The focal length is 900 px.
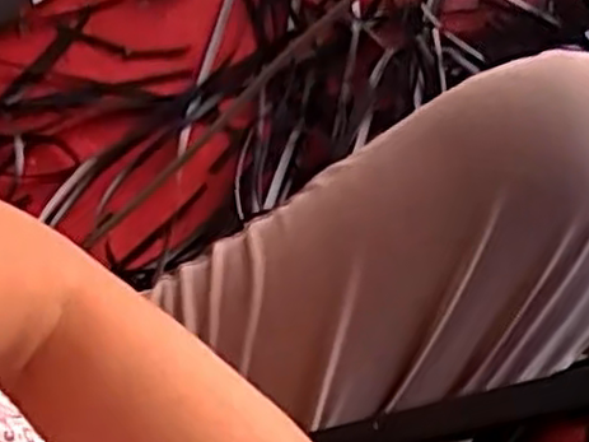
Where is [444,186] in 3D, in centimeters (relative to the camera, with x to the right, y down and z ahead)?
(7.1, -1.6, 42.7)

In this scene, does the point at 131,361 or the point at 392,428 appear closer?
the point at 131,361

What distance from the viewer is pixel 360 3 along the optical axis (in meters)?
0.98

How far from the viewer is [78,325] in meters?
0.29

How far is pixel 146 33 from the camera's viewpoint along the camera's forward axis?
1027 millimetres

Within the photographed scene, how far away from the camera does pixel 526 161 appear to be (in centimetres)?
42.0

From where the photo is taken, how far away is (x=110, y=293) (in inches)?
12.09

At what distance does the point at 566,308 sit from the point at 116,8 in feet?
2.40

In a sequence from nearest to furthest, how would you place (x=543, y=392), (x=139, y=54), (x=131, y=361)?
(x=131, y=361) → (x=543, y=392) → (x=139, y=54)

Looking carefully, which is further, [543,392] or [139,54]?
[139,54]

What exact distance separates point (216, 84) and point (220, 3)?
0.13 m

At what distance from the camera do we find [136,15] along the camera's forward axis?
1.03 m

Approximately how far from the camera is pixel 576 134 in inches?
16.32

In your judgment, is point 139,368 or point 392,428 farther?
point 392,428

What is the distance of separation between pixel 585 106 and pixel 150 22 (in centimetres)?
70.1

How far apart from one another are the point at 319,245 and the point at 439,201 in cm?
6.1

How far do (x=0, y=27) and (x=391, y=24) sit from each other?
454 millimetres

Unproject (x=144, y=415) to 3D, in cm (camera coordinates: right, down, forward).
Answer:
(-5.0, 6.5, 29.6)

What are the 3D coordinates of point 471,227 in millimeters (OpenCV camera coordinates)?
(85, 3, 429)

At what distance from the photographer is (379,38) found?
930 mm

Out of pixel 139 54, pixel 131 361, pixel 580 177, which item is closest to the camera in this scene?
pixel 131 361

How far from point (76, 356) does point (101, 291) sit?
25 mm

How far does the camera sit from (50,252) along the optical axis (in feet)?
1.00
